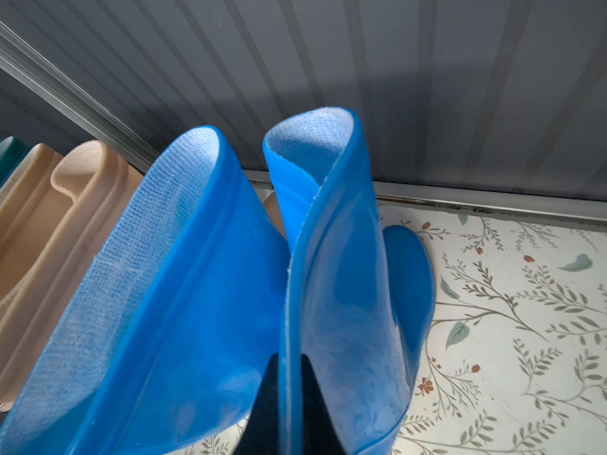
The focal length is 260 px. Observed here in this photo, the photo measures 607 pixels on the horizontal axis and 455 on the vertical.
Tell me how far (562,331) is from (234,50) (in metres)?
0.43

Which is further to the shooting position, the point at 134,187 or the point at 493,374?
the point at 493,374

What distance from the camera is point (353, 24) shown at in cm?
21.9

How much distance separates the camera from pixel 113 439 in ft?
0.31

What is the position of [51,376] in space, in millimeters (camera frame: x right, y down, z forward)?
(-109, 60, 107)

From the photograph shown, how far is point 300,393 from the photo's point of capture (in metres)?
0.07

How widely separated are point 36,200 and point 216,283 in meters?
0.20

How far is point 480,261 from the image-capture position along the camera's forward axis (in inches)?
11.87

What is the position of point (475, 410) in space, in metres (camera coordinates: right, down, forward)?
(0.164, 0.164, 0.256)

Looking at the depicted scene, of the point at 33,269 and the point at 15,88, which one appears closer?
the point at 33,269

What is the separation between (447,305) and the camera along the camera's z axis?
29.6 centimetres

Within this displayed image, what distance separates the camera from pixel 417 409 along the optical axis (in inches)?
10.64

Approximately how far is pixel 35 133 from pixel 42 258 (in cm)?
48.9

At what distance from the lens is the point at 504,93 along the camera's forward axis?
0.23 m

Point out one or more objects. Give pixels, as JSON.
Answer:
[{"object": "blue boot", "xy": [354, 300]}]

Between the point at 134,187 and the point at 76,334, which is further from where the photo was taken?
the point at 134,187

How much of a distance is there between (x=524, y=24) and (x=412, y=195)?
0.656 ft

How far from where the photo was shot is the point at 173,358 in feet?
0.37
